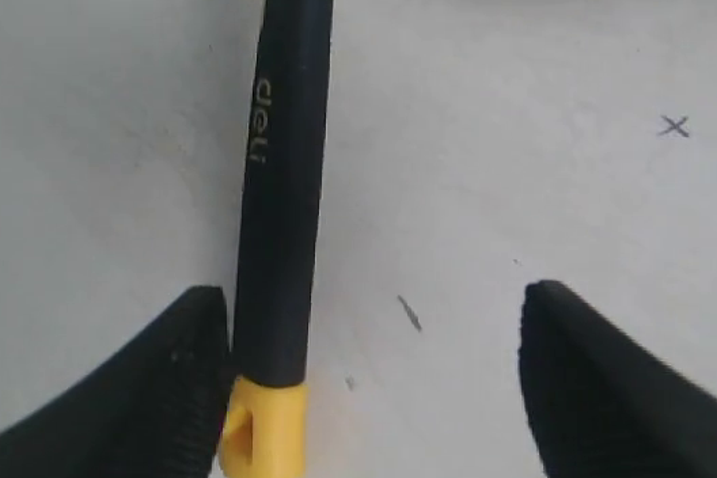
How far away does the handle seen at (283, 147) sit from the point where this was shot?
0.211 m
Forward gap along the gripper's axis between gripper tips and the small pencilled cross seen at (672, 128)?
0.099 m
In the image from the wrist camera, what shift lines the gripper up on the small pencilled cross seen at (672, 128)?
0.095 m right / 0.005 m up
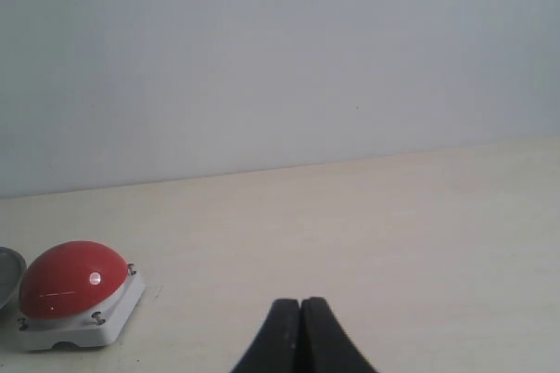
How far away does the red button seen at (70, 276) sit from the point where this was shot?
0.387 m
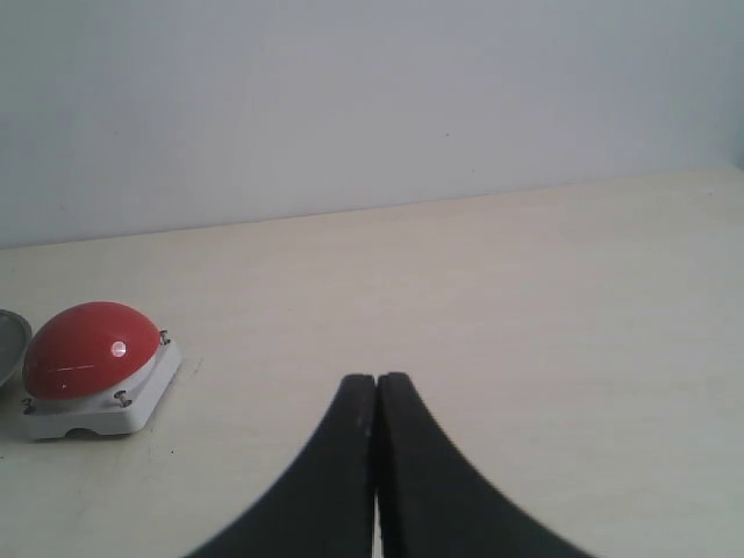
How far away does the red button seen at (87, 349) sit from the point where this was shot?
0.386 m
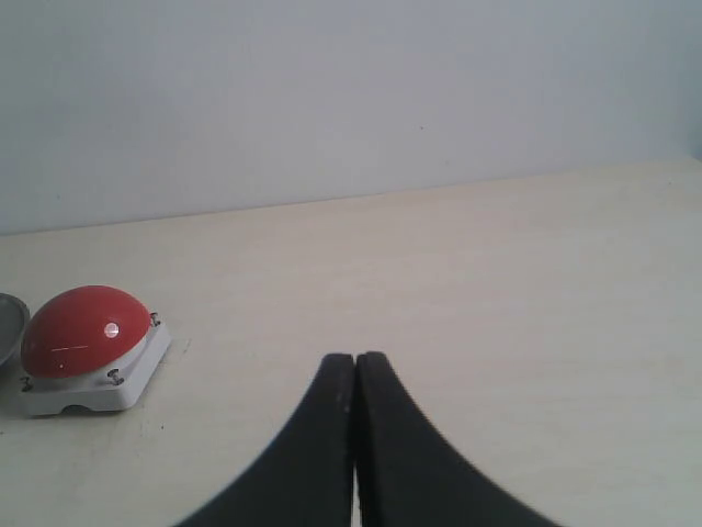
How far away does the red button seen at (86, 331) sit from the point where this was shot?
0.386 m
